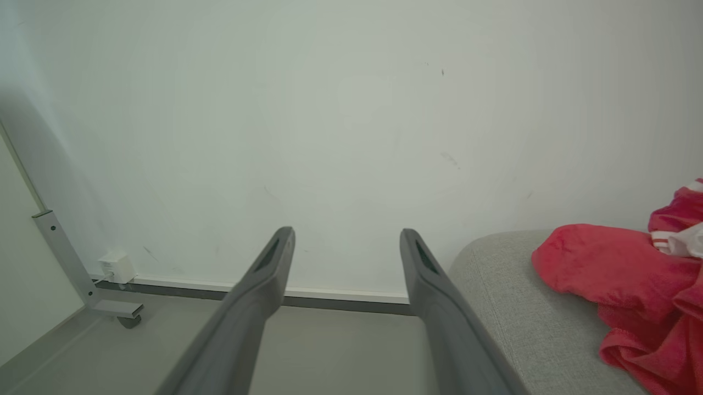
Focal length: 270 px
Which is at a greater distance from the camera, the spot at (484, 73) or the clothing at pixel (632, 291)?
the spot at (484, 73)
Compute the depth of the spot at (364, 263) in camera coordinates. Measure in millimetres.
709 millimetres
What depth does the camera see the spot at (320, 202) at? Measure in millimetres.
653 millimetres
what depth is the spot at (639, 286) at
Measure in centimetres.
20 centimetres
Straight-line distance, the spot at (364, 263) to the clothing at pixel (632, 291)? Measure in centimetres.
54 centimetres
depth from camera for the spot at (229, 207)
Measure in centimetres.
71 centimetres
